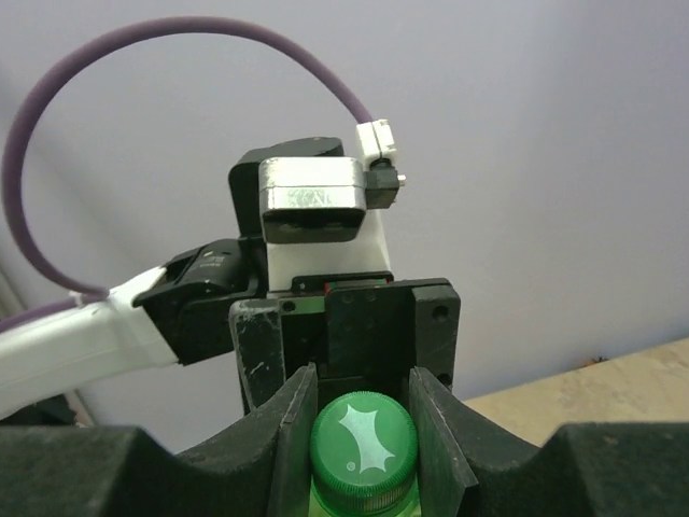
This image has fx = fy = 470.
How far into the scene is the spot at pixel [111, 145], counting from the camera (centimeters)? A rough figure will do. About 59cm.
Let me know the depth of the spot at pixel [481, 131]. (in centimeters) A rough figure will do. About 63cm.
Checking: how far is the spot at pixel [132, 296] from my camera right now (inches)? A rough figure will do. About 13in.
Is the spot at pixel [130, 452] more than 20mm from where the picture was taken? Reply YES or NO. YES.
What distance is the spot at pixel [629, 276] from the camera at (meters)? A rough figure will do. About 0.73m.
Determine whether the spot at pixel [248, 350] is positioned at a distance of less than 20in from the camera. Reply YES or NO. YES.
